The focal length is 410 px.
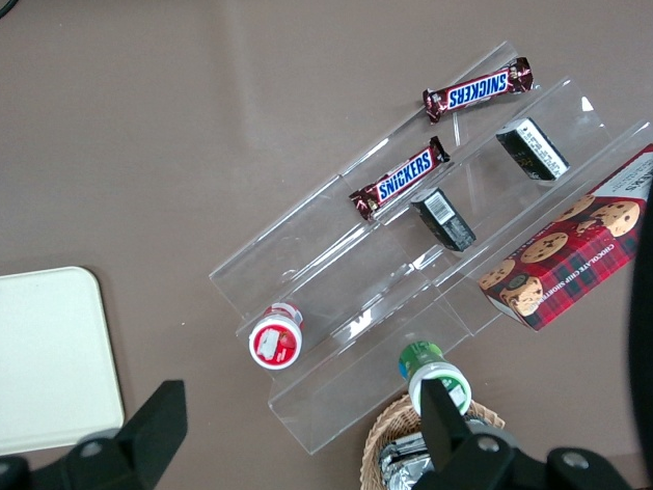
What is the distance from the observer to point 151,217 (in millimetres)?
572

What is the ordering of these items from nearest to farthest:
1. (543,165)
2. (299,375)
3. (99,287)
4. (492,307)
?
(543,165) < (492,307) < (299,375) < (99,287)

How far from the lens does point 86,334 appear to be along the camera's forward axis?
58.4cm

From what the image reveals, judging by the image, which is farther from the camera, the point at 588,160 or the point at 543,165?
the point at 588,160

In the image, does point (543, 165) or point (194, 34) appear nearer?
point (543, 165)

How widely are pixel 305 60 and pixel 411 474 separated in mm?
569

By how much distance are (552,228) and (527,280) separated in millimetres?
104

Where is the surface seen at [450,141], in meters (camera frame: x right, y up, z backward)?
(0.169, 0.141, -0.559)

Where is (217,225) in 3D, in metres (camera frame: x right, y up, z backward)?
(-0.151, 0.027, -0.573)

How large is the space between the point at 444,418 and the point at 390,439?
0.527 m

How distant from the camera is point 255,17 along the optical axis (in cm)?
54.8

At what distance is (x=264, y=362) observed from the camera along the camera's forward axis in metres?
0.432

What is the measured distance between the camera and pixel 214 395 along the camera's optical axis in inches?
23.51

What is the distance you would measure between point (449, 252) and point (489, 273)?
0.091m

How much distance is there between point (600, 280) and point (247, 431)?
1.615ft

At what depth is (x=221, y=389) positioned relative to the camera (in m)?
0.597

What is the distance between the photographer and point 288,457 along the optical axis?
607 mm

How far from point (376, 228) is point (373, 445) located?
295mm

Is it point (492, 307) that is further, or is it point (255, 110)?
point (255, 110)

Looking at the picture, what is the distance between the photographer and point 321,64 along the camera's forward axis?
555 millimetres

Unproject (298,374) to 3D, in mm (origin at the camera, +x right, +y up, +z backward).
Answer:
(-36, -166, -530)

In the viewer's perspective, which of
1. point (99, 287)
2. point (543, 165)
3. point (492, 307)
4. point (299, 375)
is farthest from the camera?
point (99, 287)

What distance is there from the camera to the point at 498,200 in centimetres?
56.9
